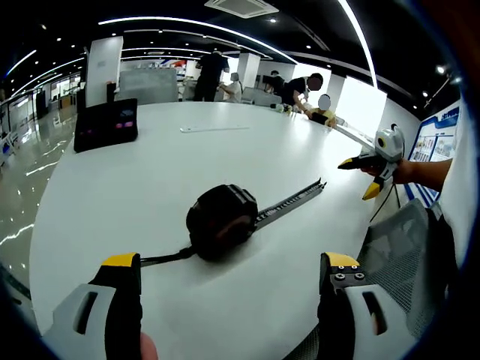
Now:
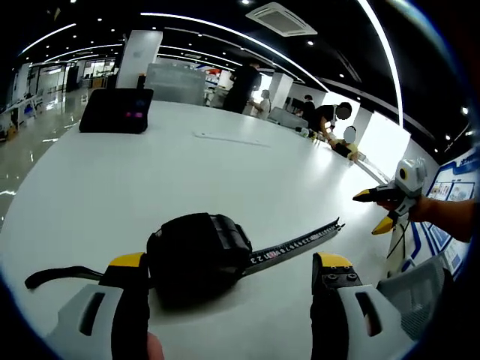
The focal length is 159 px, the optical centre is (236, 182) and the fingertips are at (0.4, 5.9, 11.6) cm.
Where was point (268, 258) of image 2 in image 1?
[269, 215]
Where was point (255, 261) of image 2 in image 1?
[260, 218]
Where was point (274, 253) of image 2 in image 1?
[273, 211]
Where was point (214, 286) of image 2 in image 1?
[235, 239]
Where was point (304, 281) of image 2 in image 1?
[300, 229]
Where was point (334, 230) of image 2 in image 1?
[318, 188]
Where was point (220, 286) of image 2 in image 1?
[239, 240]
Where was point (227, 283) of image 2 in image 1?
[244, 237]
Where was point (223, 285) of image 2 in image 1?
[242, 238]
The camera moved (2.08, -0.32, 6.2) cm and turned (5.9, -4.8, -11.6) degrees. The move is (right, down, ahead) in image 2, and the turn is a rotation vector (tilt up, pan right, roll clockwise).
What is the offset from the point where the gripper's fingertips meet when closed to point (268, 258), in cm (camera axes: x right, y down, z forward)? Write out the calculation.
In image 1: (269, 215)
Lens distortion: too large to triangulate
Estimated depth ≈ 18.2 cm
Right of the camera ≈ 4.1 cm
Down from the camera ≈ 9.6 cm
From the fingertips = (right, down, depth) − fingertips = (4.1, 9.6, 18.2) − (0.4, 5.9, 11.6) = (3.7, 3.7, 6.6) cm
Between the fingers? no
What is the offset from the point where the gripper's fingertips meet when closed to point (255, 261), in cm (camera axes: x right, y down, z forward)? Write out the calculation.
In image 1: (260, 218)
Lens distortion: too large to triangulate
Estimated depth ≈ 17.3 cm
Right of the camera ≈ 2.3 cm
Down from the camera ≈ 9.5 cm
From the fingertips = (right, down, depth) − fingertips = (2.3, 9.5, 17.3) − (0.4, 5.9, 11.6) = (1.9, 3.6, 5.7) cm
Between the fingers? no
